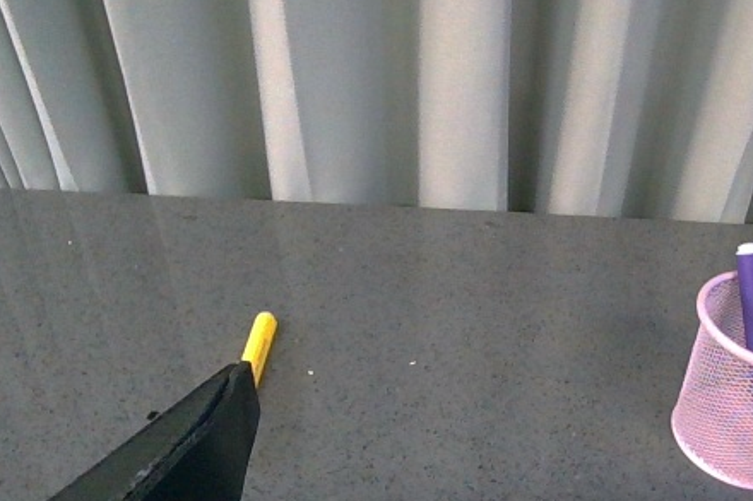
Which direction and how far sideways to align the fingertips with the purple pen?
right by 158mm
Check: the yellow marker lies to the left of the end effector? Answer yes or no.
yes
